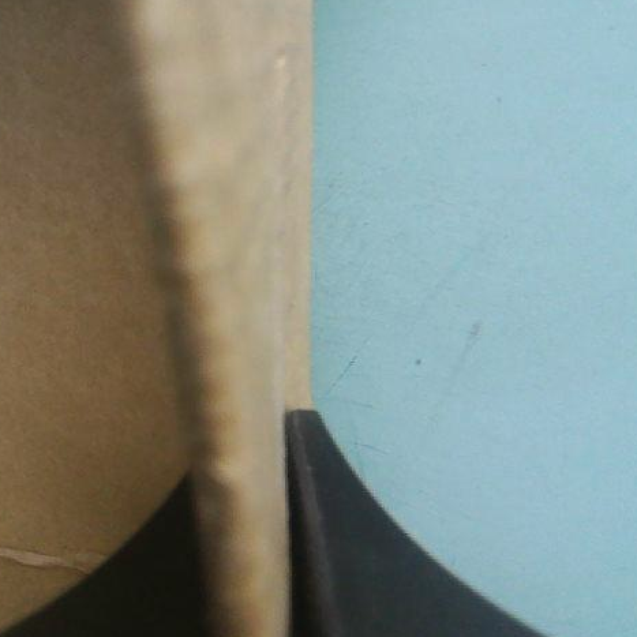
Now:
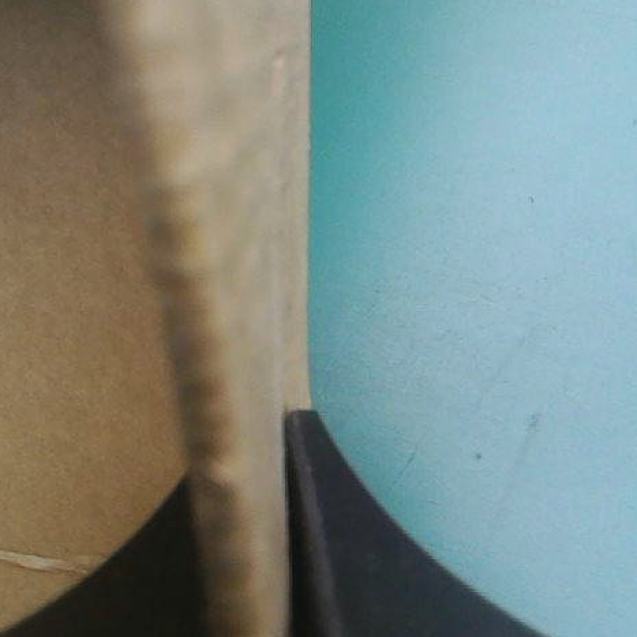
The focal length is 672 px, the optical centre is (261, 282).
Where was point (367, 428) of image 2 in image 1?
[309, 329]
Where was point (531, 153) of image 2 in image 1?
[502, 47]
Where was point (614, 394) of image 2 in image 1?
[554, 308]
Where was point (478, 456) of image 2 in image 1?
[417, 361]
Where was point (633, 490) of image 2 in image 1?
[561, 400]
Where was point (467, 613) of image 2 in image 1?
on the gripper
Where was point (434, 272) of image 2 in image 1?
[390, 169]
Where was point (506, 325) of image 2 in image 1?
[458, 231]
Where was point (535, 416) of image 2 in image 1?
[477, 325]
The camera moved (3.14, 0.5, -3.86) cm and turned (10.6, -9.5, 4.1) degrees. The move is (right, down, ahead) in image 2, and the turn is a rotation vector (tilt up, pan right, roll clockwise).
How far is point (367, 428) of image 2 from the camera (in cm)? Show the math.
In image 1: (309, 329)
Lens distortion: small
Without the rotation = (309, 329) rotated by (-10.6, 9.5, -4.1) degrees = (435, 452)
Shift in x = 435 - 367 = 68 px
Pixels from centre = 435 - 261 = 174 px
Depth = (focal length · move right - pixels from centre · move ahead) / shift = (672 · 3.14 - 174 · (-3.86)) / 68 = (2110.08 - (-671.64)) / 68 = 2781.72 / 68 = 40.9 cm
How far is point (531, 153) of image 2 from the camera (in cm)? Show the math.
In image 1: (502, 47)
Lens distortion: small
Without the rotation = (502, 47) rotated by (-10.6, 9.5, -4.1) degrees = (607, 147)
Shift in x = 607 - 531 = 76 px
Pixels from centre = 607 - 261 = 346 px
Depth = (focal length · move right - pixels from centre · move ahead) / shift = (672 · 3.14 - 346 · (-3.86)) / 76 = (2110.08 - (-1335.56)) / 76 = 3445.64 / 76 = 45.3 cm
